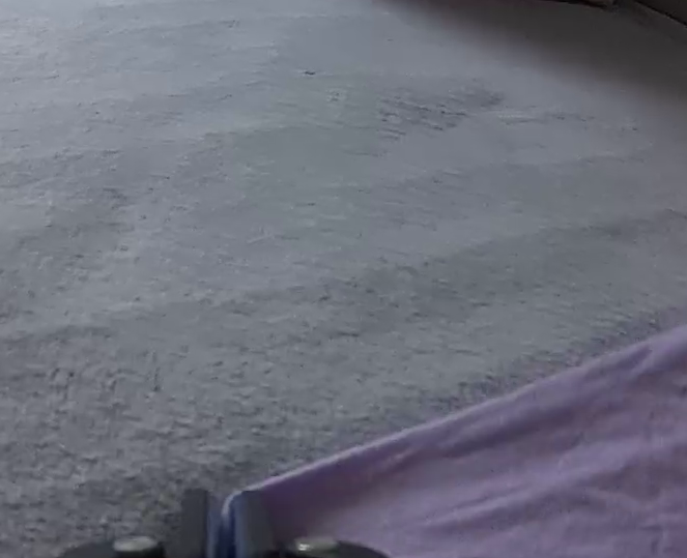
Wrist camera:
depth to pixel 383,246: 10.8 in
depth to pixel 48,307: 8.4 in
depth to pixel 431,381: 8.5 in
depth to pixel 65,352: 7.8 in
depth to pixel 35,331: 7.9 in
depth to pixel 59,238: 9.6 in
